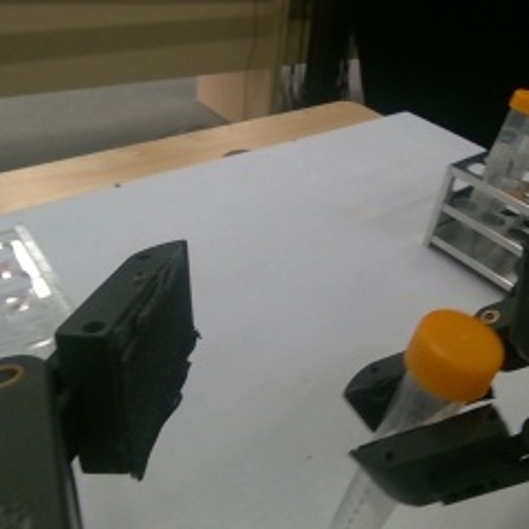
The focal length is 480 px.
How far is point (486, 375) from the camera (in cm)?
10.4
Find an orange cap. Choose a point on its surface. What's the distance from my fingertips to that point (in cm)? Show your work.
Where the fingertips would meet: at (344, 296), depth ≈ 11.4 cm
Orange cap: at (455, 353), depth ≈ 10.8 cm
Forward = object depth - fingertip depth = 10.8 - 11.4 = -0.6 cm
Right of the fingertips ≈ 2.5 cm
Down from the fingertips ≈ 1.3 cm
Distance = √(forward² + right² + down²) = √((-0.6)² + 2.5² + 1.3²) = 2.9 cm
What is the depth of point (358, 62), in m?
1.526
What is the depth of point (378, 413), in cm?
14.2
